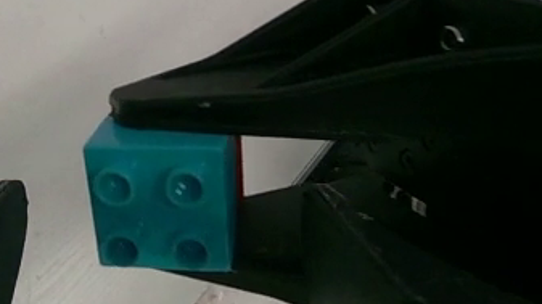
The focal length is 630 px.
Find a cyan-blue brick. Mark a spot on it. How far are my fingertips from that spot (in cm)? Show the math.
Where the fingertips would meet: pixel (158, 195), depth ~ 14.9 cm
Cyan-blue brick: pixel (164, 187), depth ~ 13.7 cm
Ahead = object depth - fingertip depth = 13.7 - 14.9 = -1.2 cm
Right of the fingertips ~ 0.2 cm
Down from the fingertips ~ -0.3 cm
Straight-line distance = sqrt(ahead**2 + right**2 + down**2) = sqrt((-1.2)**2 + 0.2**2 + (-0.3)**2) = 1.3 cm
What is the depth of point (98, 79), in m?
0.387
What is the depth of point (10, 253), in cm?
13.7
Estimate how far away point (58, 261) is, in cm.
38.0
